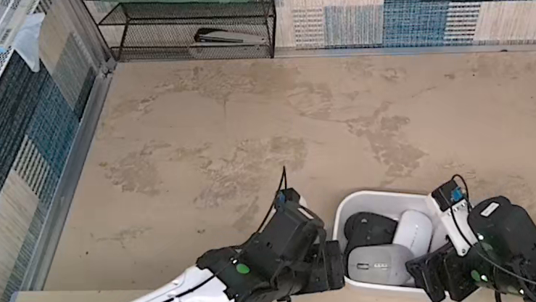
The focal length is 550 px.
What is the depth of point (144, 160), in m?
1.061
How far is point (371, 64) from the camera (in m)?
1.211
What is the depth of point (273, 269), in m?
0.649
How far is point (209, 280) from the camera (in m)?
0.572
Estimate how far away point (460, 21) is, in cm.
122.0
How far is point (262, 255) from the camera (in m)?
0.659
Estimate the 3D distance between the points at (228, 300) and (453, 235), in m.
0.308
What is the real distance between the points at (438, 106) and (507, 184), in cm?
21.3
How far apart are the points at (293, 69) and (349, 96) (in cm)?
14.9
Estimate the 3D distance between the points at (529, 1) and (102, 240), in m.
0.960
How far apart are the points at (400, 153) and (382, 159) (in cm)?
3.9
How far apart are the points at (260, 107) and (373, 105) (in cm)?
23.8
